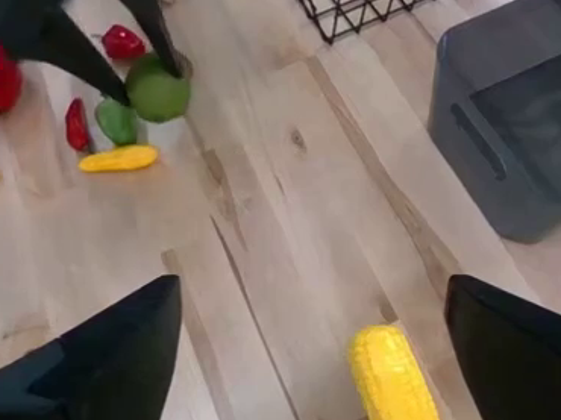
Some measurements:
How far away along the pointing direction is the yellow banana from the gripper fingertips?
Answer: 12.4 centimeters
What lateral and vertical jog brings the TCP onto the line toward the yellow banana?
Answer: right by 5.7 centimeters and down by 13.8 centimeters
